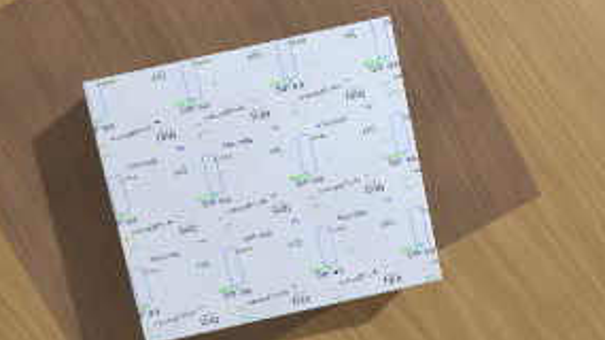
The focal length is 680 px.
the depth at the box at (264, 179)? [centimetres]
38 centimetres.

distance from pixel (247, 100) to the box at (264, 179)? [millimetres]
45 millimetres.

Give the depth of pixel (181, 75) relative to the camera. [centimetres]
37 centimetres.

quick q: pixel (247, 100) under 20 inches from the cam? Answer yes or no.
Yes.

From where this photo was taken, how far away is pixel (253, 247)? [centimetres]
39 centimetres.

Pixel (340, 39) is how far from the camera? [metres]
0.38 metres.

